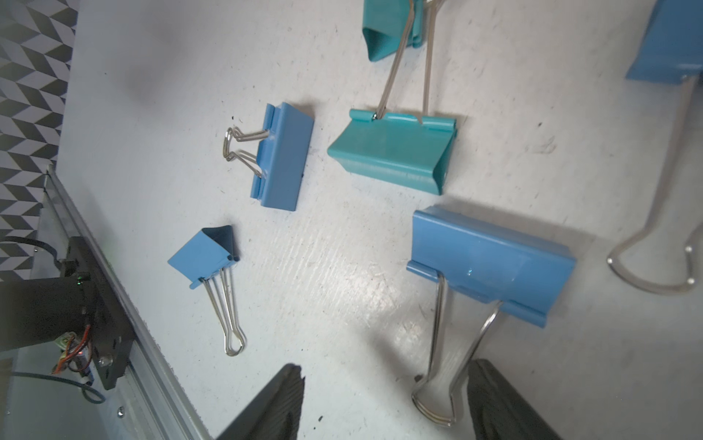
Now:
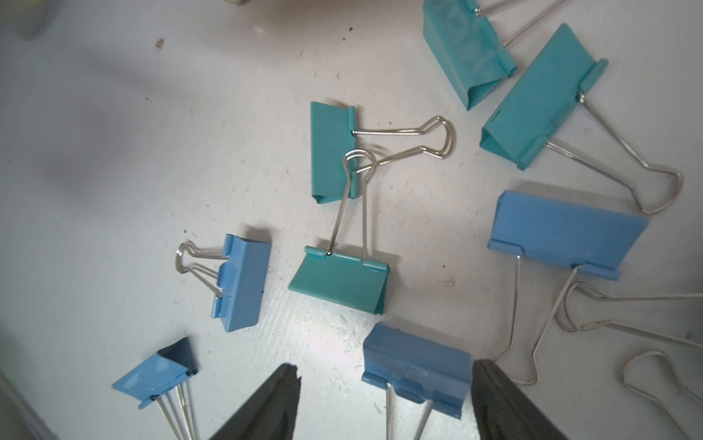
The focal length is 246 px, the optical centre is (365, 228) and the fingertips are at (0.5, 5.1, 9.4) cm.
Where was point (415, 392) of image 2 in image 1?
[477, 290]
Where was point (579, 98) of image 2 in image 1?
out of view
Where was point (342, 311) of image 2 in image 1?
[389, 194]
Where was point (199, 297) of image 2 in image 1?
[242, 184]
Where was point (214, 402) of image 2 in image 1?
[252, 290]
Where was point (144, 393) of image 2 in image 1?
[194, 274]
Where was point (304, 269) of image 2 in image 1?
[347, 134]
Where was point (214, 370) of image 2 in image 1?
[253, 258]
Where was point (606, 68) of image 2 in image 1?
out of view
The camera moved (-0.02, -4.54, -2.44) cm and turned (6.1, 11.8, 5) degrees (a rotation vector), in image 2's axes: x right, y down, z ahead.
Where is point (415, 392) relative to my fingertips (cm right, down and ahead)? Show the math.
Match in image 1: (477, 290)
Lens distortion: small, but non-square pixels can throw off triangulation
Depth by eye ≈ 10.7 cm
Right of the camera ≈ 2.1 cm
Down from the camera ≈ 6.7 cm
From the fingertips = (right, down, depth) - fingertips = (2.1, 6.7, 10.7) - (0.5, 5.1, 9.4) = (1.6, 1.6, 1.3) cm
Would the fingertips close on that exact spot? no
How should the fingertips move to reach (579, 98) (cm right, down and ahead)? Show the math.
Match in image 1: out of view, so can't triangulate
Depth by eye ≈ 10.5 cm
Right of the camera ≈ 9.1 cm
Down from the camera ≈ -5.2 cm
From the fingertips = (right, down, depth) - fingertips = (9.1, -5.2, 10.5) - (0.5, 5.1, 9.4) = (8.6, -10.3, 1.1) cm
Would the fingertips close on that exact spot? no
